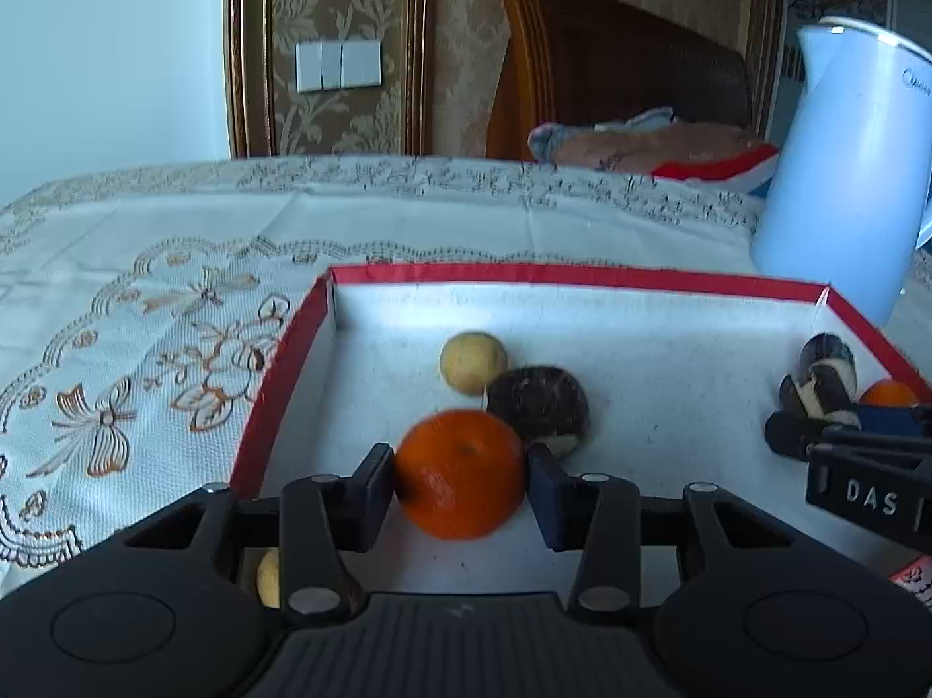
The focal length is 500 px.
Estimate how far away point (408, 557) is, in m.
0.149
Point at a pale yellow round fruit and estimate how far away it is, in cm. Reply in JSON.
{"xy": [474, 357], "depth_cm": 20.2}
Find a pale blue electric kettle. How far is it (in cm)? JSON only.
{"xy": [849, 211], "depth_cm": 27.6}
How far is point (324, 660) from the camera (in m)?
0.048
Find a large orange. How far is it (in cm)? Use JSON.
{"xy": [459, 461], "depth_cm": 13.6}
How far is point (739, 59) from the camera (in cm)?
191.2
